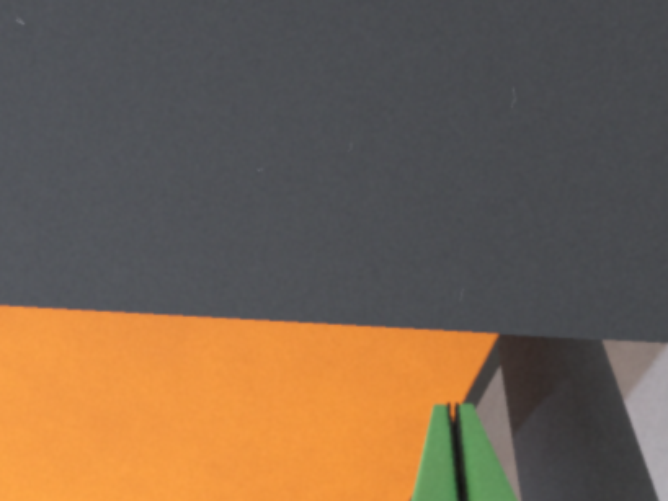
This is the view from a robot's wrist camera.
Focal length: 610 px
How far is the spot at pixel (x=324, y=472) from me, looking through this camera? Round it. Use a full sentence.
Answer:
The spot at pixel (x=324, y=472) lies at roughly 35 centimeters from the camera.
is the spot at pixel (x=291, y=304) further away than 40 centimeters from cam
Reply YES or NO.
Answer:
NO.
Quick one: the spot at pixel (x=31, y=299) nearer the lens than the spot at pixel (x=389, y=470)? Reply YES or NO.
Answer:
YES.
If I'm looking through this camera, how far away is the spot at pixel (x=222, y=270)? Round it. Use a full sentence.
Answer:
From the viewpoint of this photo, the spot at pixel (x=222, y=270) is 27 centimeters away.
In three-dimensional space, how far apart are the spot at pixel (x=660, y=54) and the spot at pixel (x=291, y=304)? Round it. Use a full sentence.
Answer:
Going straight from the spot at pixel (x=660, y=54) to the spot at pixel (x=291, y=304) covers 18 centimeters.
